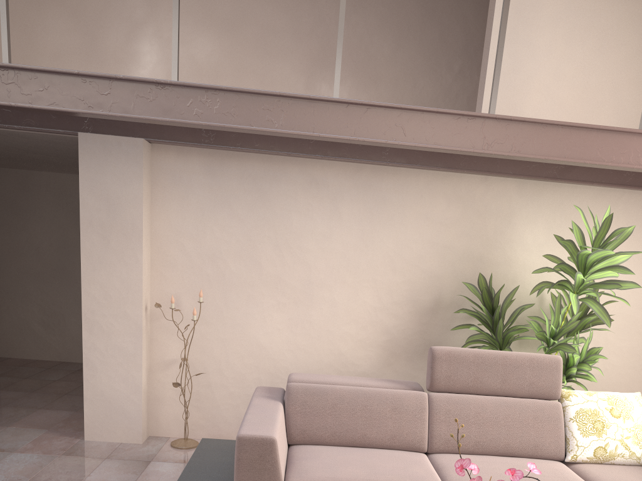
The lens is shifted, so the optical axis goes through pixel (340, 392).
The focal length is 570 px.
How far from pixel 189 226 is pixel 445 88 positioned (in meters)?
3.11

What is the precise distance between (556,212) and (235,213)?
7.32ft

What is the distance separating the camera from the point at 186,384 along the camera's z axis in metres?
4.01

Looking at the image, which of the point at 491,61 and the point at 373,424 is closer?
the point at 373,424

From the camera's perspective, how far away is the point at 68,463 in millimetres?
3579

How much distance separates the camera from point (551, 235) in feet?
13.2

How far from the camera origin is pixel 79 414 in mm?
4582

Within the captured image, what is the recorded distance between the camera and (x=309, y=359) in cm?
414

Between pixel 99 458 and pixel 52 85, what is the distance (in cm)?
217

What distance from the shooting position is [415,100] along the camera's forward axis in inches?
214

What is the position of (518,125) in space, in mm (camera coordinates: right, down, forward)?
(996, -1489, 3170)

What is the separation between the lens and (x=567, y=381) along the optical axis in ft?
12.3

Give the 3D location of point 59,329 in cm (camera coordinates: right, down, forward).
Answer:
(-314, -70, 635)

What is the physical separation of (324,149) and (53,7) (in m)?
3.36

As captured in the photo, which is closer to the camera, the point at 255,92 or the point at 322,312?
the point at 255,92

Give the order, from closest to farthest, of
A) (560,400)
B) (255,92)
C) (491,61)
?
(255,92), (560,400), (491,61)

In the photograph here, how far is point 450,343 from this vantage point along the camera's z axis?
4.16 metres

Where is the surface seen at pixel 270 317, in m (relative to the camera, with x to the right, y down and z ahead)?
(-0.50, -0.54, 4.05)

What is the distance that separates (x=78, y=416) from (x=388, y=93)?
407 cm

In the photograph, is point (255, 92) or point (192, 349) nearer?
point (255, 92)

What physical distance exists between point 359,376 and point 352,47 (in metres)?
3.30

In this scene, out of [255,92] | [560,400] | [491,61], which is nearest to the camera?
[255,92]

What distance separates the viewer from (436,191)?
3906 mm
